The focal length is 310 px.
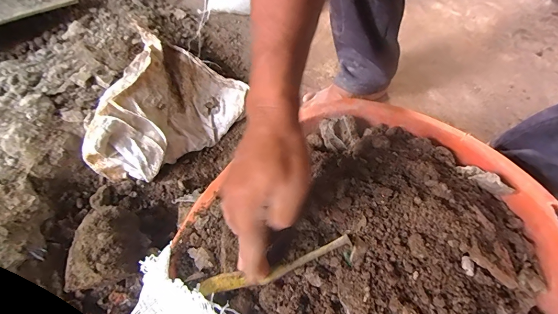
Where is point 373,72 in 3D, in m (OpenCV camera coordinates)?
(0.177, -0.158, 0.583)

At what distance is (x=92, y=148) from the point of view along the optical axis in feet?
1.50

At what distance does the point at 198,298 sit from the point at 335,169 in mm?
213

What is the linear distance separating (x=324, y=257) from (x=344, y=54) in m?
0.42

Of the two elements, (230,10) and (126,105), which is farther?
(230,10)

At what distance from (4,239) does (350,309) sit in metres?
0.41

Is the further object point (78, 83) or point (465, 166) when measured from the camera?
point (78, 83)

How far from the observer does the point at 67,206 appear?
0.47 metres

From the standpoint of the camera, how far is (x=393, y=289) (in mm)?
275

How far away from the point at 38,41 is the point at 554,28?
1229 mm

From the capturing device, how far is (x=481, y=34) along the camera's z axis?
0.80 meters

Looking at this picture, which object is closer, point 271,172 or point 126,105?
point 271,172

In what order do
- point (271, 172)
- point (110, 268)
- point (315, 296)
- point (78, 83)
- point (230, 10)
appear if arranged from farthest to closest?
point (230, 10) → point (78, 83) → point (110, 268) → point (315, 296) → point (271, 172)

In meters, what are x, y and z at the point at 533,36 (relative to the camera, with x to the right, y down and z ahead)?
(0.658, -0.312, 0.806)

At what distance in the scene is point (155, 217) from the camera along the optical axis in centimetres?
49.9

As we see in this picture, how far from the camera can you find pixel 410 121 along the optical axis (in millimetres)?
448

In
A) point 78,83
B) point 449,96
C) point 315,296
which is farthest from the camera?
point 449,96

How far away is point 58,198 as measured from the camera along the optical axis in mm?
473

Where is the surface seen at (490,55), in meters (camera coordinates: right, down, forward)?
(0.520, -0.249, 0.765)

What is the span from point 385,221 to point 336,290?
82 millimetres

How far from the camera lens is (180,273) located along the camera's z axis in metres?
0.34

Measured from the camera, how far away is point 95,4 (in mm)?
689

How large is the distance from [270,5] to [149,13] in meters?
0.54
